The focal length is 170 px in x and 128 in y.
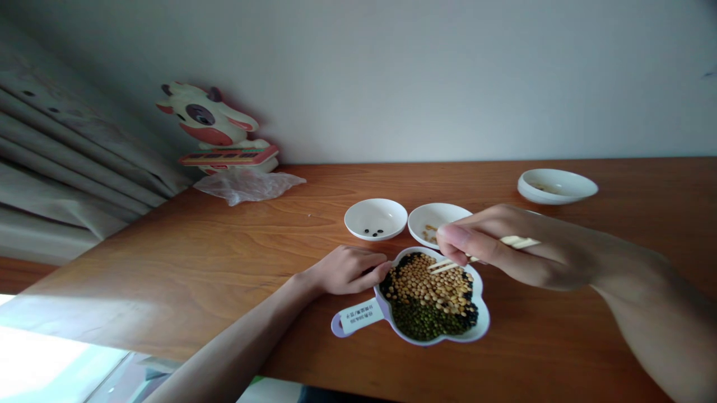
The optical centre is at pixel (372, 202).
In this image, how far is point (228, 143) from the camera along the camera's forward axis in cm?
50.6

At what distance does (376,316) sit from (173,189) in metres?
0.741

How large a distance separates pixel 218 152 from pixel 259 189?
22.1cm

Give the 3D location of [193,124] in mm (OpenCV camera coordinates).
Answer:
(-468, -269, 454)

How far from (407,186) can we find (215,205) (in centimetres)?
54.2

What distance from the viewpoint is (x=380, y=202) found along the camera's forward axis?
13.56 inches

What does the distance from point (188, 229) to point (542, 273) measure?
0.648 meters

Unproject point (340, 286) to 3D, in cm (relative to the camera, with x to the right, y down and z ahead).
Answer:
(-4.3, 15.2, 23.5)

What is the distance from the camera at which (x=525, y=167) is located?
0.469 metres

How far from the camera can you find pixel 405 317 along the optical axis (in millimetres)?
220

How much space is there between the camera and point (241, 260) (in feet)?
1.090

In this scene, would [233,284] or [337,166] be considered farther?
[337,166]

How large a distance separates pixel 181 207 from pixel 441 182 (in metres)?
0.743

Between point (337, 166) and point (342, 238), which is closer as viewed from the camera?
point (342, 238)

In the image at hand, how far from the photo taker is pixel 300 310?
23.7 cm

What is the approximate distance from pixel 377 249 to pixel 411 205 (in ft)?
0.538

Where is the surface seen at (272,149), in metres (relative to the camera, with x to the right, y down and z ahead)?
(-0.297, -0.208, 0.518)

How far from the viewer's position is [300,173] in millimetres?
592

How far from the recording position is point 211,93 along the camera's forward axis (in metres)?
0.402

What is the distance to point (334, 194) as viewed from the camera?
476mm
